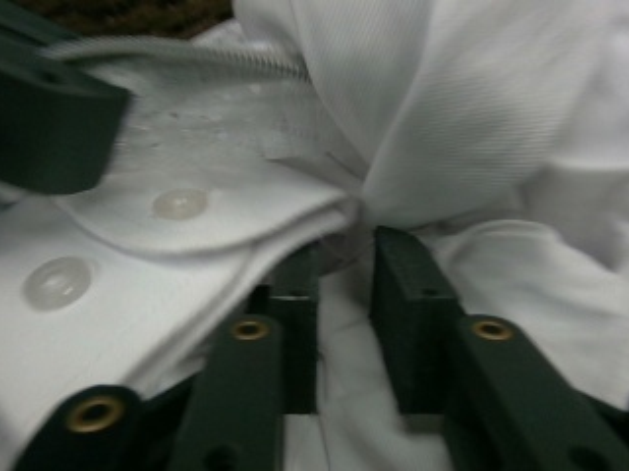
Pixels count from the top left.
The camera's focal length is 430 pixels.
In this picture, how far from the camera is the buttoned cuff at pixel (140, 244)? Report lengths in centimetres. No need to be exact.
10 centimeters
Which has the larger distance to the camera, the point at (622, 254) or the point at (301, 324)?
the point at (622, 254)
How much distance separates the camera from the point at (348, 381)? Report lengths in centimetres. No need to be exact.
9 centimeters
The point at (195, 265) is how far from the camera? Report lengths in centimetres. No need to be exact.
9 centimeters
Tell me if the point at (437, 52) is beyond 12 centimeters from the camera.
nope
